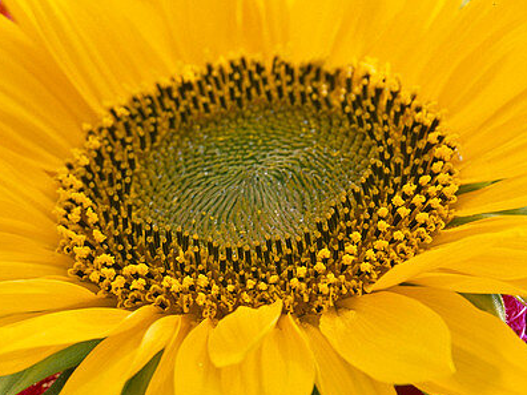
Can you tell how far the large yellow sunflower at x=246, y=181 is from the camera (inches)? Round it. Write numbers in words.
Seventeen inches
